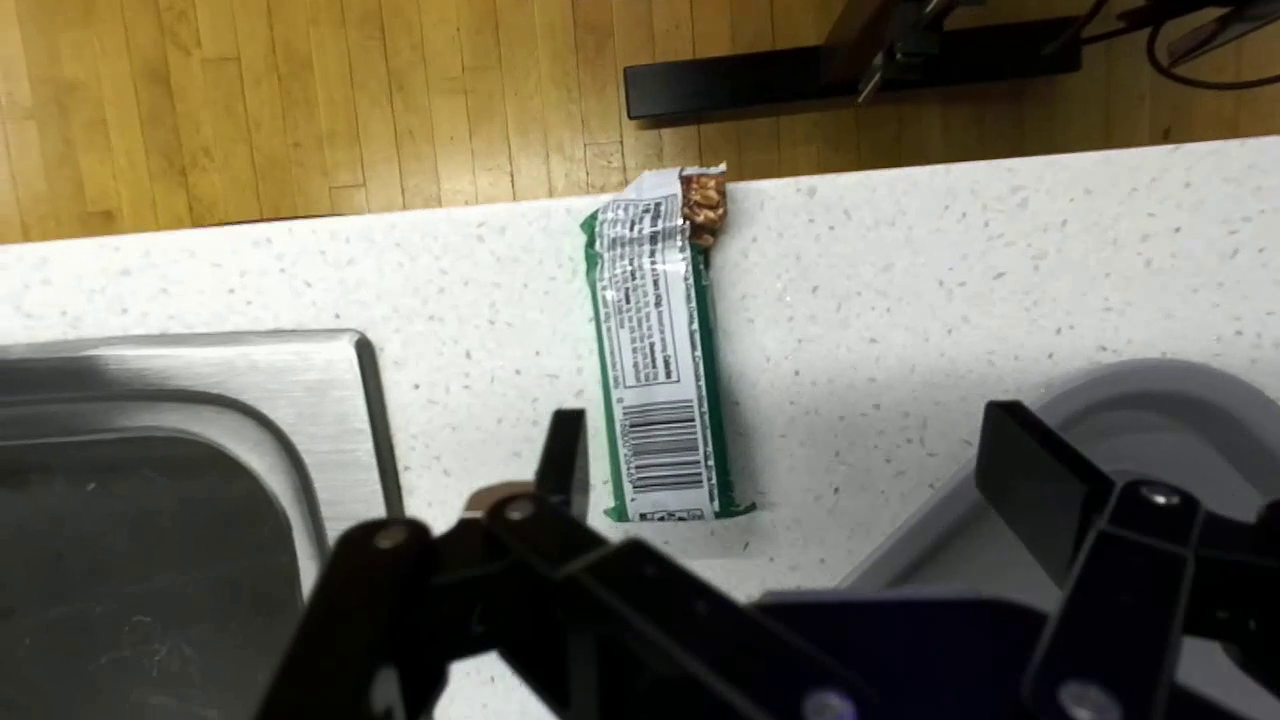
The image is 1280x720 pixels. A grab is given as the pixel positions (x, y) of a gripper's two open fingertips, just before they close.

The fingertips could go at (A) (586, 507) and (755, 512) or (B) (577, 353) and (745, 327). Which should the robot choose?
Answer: B

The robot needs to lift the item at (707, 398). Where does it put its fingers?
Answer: [[574, 349], [747, 340]]

